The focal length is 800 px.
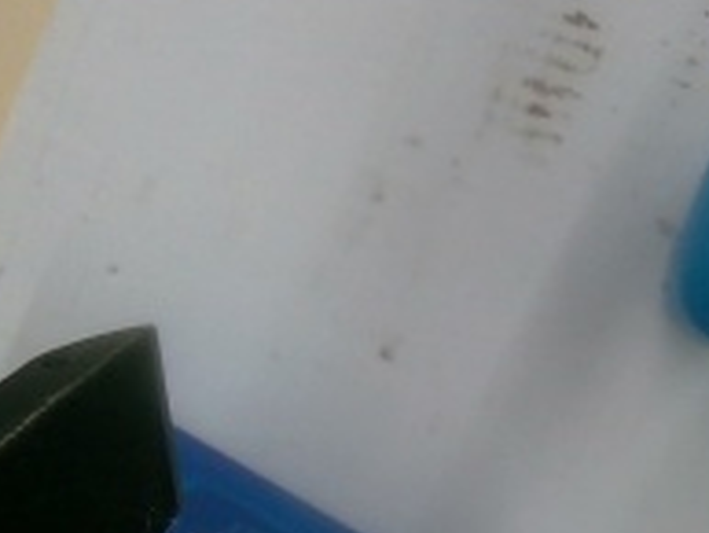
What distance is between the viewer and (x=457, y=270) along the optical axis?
380mm

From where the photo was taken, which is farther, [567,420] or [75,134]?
[75,134]

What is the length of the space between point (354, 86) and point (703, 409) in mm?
227

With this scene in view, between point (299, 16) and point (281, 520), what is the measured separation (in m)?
0.244

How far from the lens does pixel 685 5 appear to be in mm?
349

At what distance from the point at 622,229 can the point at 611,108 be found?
5.6cm

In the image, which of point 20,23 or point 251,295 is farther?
point 20,23

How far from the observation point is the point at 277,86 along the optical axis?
417 millimetres

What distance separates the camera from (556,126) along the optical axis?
36.7 cm

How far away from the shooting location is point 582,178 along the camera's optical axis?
361 millimetres

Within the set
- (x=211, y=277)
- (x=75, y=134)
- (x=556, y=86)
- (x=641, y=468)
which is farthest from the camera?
(x=75, y=134)

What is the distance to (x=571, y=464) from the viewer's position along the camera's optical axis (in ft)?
1.168

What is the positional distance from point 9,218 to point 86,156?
57 mm

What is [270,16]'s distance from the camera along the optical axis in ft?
1.379

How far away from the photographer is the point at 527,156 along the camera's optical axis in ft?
1.217

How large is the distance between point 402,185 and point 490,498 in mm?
156

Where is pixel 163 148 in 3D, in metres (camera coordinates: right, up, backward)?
(-0.095, 0.060, -0.438)

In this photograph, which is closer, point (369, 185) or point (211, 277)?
point (369, 185)

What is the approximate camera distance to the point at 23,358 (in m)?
0.461

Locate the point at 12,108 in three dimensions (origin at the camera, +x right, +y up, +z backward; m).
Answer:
(-0.180, 0.084, -0.472)

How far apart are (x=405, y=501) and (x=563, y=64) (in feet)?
0.726

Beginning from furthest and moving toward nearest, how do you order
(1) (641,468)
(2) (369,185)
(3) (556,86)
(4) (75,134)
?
(4) (75,134) > (2) (369,185) > (3) (556,86) > (1) (641,468)

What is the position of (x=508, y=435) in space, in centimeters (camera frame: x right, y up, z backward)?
(7.3, -8.0, -36.7)
